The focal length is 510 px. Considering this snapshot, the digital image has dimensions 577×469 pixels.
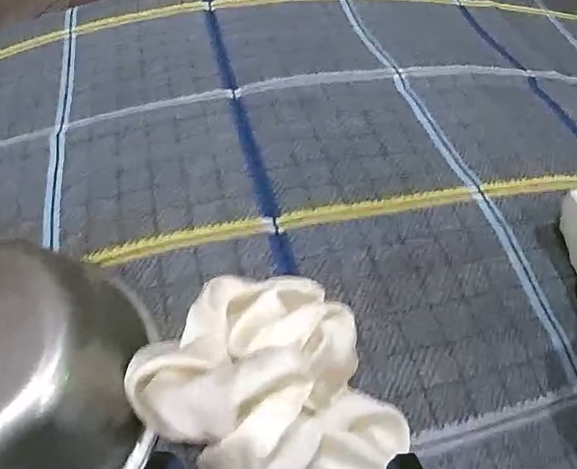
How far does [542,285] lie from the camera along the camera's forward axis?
20.6 centimetres

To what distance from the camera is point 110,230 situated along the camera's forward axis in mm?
223

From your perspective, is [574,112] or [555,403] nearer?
[555,403]

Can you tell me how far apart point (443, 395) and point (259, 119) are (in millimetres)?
175

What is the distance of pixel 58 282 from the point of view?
0.513 feet

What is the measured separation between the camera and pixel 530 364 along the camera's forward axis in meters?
0.18

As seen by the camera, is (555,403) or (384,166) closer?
(555,403)

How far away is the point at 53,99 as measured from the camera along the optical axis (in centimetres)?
29.4

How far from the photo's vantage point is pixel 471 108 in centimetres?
29.0

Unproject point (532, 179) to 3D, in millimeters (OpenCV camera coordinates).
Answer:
(131, -34, 251)

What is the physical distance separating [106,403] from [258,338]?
54 mm

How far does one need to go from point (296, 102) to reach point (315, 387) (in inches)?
7.40

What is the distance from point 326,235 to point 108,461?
5.09 inches

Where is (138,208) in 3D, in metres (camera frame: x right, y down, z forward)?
(-0.070, -0.014, 0.232)

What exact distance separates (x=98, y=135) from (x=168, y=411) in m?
0.18

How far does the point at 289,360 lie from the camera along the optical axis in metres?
0.14

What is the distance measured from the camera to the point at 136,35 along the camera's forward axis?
33.2 centimetres

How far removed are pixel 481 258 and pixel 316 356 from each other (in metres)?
0.11

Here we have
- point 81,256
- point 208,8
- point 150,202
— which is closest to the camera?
point 81,256

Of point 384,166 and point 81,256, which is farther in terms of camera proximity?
point 384,166

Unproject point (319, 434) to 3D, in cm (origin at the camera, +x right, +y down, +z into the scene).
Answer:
(0.9, 5.6, 13.3)

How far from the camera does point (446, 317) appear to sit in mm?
194

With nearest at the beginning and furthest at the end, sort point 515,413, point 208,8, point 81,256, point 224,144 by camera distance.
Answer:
1. point 515,413
2. point 81,256
3. point 224,144
4. point 208,8
